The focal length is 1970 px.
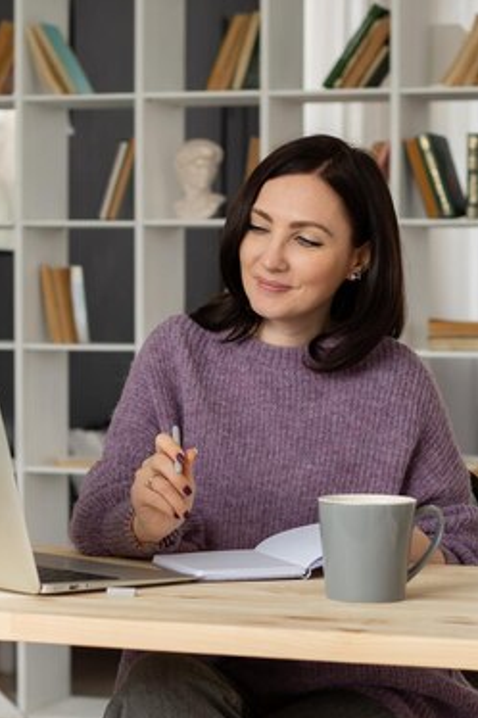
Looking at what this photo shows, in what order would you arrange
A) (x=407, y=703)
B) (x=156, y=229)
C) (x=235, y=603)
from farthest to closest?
(x=156, y=229), (x=407, y=703), (x=235, y=603)

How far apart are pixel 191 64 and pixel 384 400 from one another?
5539 mm

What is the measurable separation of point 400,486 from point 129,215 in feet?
18.7

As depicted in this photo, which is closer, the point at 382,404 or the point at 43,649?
the point at 382,404

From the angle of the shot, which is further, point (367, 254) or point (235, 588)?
point (367, 254)

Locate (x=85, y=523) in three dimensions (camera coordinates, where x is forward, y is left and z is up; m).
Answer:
(2.34, 0.18, -0.20)

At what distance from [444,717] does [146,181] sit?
9.11 ft

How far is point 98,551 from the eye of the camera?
2.31 m

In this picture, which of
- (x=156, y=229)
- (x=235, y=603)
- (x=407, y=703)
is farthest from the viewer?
(x=156, y=229)

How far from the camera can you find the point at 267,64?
15.6ft

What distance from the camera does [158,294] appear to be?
493cm

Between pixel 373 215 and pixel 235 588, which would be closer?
pixel 235 588

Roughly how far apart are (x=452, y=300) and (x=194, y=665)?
6.15 m

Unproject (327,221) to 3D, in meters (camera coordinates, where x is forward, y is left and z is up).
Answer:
(2.47, -0.11, 0.17)

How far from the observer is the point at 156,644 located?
1755mm

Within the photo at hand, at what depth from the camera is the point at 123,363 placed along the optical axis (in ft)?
23.9

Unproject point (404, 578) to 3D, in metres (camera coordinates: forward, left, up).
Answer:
(1.91, -0.16, -0.21)

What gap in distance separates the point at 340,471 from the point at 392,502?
485 mm

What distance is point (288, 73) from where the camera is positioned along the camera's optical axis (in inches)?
191

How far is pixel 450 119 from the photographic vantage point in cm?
822

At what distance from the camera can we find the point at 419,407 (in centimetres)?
243

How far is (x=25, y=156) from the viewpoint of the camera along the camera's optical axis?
493 centimetres

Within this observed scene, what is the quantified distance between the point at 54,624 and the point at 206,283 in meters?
5.93
